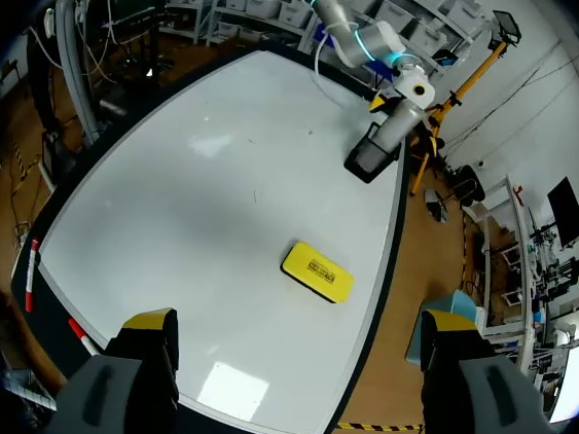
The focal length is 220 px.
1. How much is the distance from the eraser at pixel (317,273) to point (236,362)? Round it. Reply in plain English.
The distance separating the eraser at pixel (317,273) and point (236,362) is roughly 7 inches.
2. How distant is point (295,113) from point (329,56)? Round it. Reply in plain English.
The vector from point (329,56) to point (295,113) has a length of 70 inches.
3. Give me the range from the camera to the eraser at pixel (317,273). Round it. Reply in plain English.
The scene depth at the eraser at pixel (317,273) is 12 inches.
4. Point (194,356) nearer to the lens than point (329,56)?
yes
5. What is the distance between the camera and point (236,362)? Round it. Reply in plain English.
From the viewpoint of this photo, point (236,362) is 10 inches away.
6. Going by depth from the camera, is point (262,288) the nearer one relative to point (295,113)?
yes
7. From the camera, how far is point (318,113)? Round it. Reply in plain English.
The distance between the lens and point (318,113) is 20 inches.
